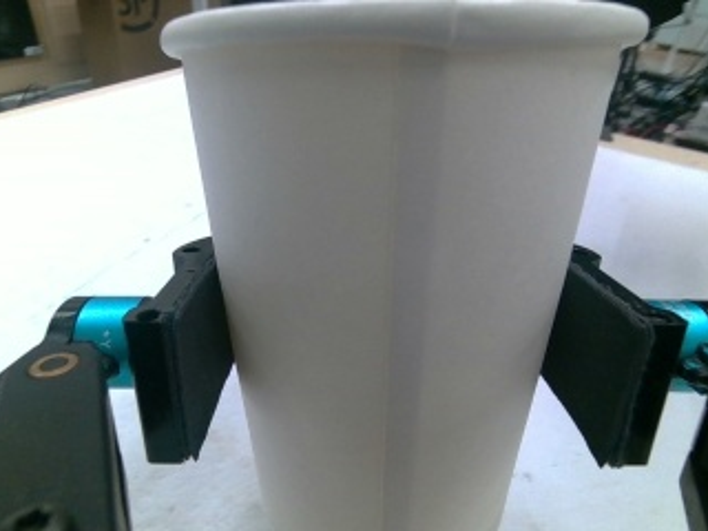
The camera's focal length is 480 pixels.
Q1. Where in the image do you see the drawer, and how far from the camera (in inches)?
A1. I can't find the drawer in this picture.

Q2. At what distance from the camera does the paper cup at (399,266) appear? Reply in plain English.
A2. As far as I can tell, the paper cup at (399,266) is 2.6 inches from the camera.

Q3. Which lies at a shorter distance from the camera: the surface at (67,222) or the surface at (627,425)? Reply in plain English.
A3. Between the surface at (67,222) and the surface at (627,425), the one that comes first in depth is the surface at (627,425).

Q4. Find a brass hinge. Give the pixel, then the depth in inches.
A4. I can't find the brass hinge in this picture.

